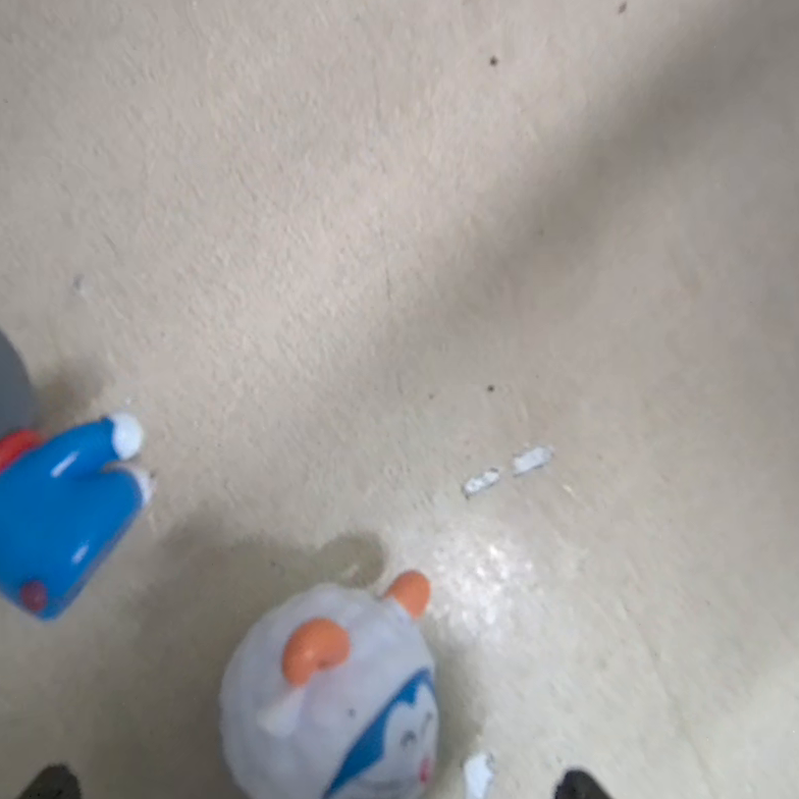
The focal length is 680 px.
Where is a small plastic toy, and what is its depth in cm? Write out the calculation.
Position in the image: (325, 685)
Opposite edges: (236, 781), (433, 769)
Size in the image = √((433 − 236)² + (781 − 769)²) = 197 px
True size ≈ 2.5 cm
Distance = focal length × true size / size in the image = 680 × 2.5 / 197 = 8.6 cm
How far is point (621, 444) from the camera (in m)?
0.117
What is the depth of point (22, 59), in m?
0.099
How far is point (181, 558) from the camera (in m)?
0.106
